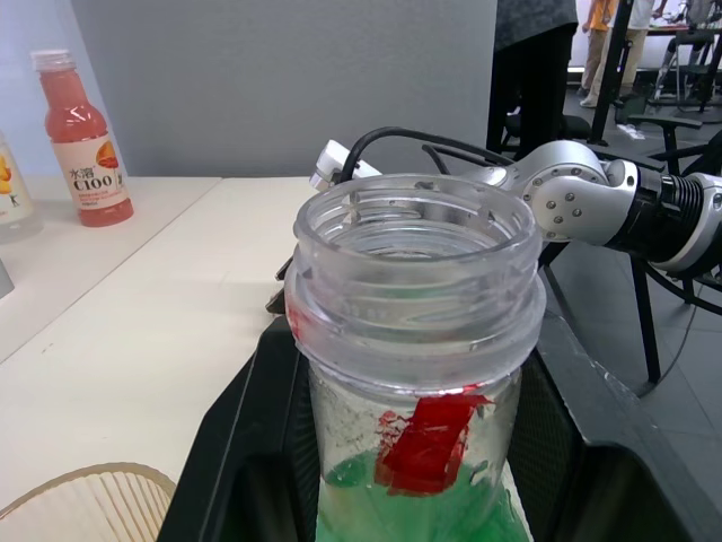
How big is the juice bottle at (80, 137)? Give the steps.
Physical span ≈ 19.4 cm
Edges: (51, 51), (109, 224)
Span in the image = √((109 - 51)² + (224 - 51)²) = 182 px
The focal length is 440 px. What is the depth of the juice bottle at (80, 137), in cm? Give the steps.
Depth = focal length · physical span / span in the image = 440 · 19.4 / 182 = 46.9 cm
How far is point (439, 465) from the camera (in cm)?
6.5
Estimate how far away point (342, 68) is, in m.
0.634
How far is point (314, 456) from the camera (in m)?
0.070
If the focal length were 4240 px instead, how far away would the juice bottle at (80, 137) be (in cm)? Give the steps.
Depth = focal length · physical span / span in the image = 4240 · 19.4 / 182 = 452.0 cm
